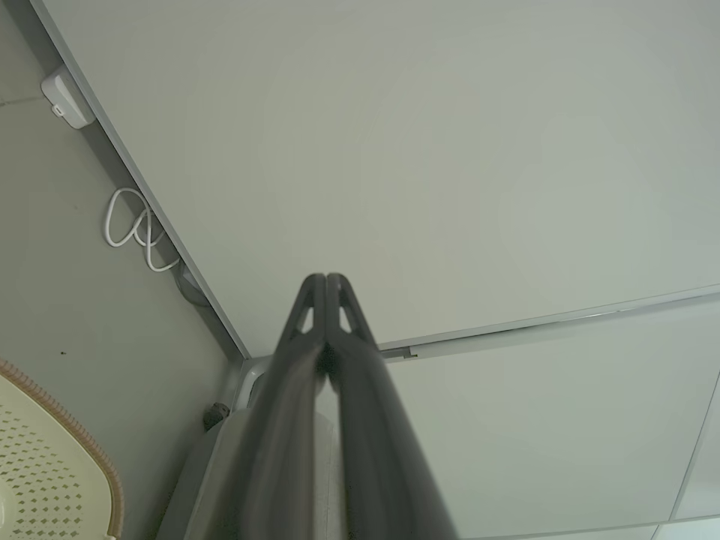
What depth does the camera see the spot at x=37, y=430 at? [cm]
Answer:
36.1 cm
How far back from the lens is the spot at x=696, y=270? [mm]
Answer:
787 mm
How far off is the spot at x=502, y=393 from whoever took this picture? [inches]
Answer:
39.5 in
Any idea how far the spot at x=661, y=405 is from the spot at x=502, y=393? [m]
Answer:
0.425 m
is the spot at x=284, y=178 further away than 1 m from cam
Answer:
No
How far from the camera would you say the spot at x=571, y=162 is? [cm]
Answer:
66.1 cm
